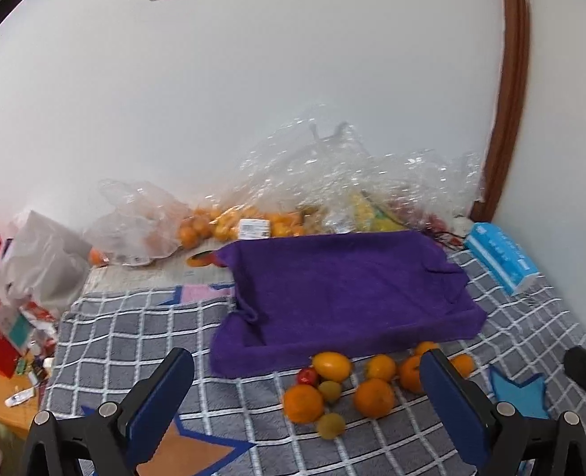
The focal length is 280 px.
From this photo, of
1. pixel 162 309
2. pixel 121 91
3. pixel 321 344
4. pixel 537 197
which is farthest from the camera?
pixel 537 197

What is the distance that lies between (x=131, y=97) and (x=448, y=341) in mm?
650

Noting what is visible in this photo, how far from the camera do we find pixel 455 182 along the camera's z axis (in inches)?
21.49

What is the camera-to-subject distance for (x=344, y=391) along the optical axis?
0.854 ft

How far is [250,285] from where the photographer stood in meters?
0.388

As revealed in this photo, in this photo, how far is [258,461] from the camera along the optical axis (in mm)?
185

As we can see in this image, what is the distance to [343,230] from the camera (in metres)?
0.487

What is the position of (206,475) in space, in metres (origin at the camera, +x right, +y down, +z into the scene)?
(-0.084, 0.210, 0.170)

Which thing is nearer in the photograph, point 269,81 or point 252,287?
point 252,287

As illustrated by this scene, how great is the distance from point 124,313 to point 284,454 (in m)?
0.278

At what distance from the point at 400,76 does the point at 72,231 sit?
0.783 m

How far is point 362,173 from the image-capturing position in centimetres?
49.1

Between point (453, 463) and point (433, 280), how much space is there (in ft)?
0.973

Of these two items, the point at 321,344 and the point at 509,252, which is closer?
the point at 321,344

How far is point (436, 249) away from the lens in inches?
17.44

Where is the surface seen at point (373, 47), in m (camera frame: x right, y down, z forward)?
(0.149, -0.384, 0.433)

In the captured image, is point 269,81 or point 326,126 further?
point 326,126

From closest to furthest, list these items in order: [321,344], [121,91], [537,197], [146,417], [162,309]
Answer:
1. [146,417]
2. [321,344]
3. [162,309]
4. [121,91]
5. [537,197]

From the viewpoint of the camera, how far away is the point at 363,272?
16.80 inches

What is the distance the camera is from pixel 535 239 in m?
0.508

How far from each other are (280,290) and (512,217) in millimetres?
672

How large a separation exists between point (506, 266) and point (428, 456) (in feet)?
1.222

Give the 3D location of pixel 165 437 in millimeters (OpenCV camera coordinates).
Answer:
(-131, 191, 196)
